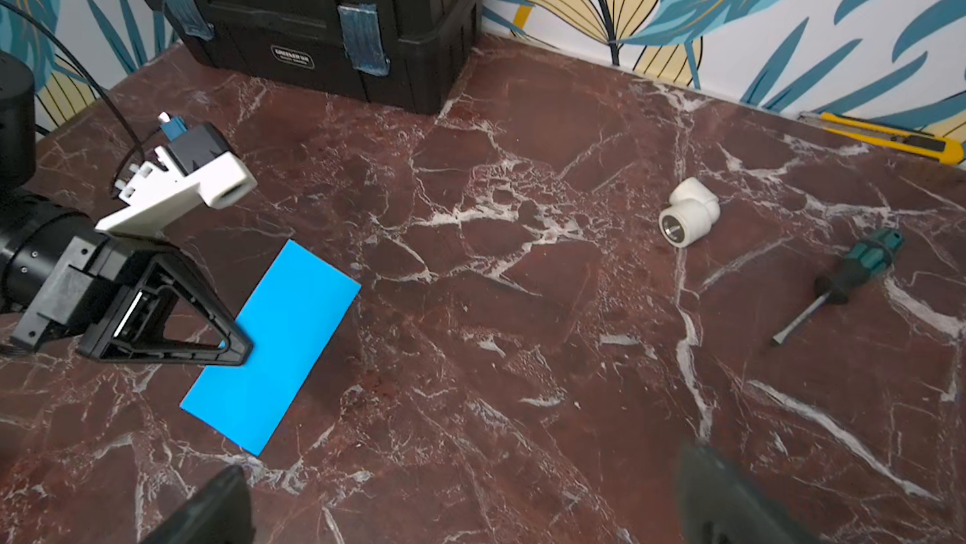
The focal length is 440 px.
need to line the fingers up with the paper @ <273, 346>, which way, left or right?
Left, I think.
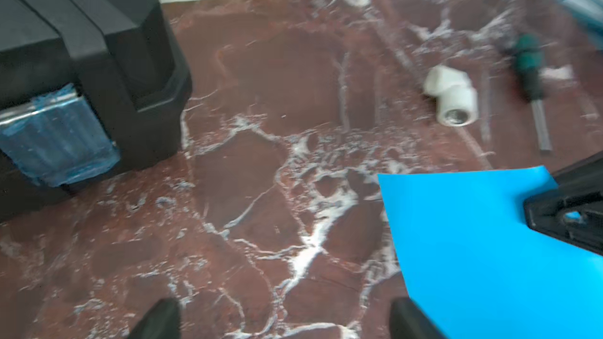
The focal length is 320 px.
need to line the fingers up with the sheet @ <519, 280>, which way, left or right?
Right, I think.
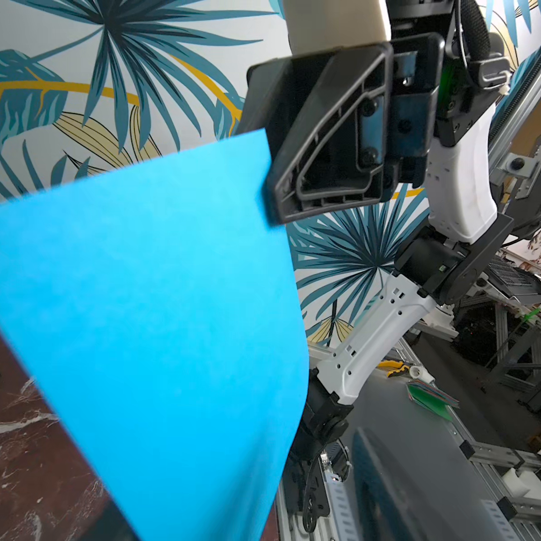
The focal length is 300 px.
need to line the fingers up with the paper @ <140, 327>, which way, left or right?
Left, I think.
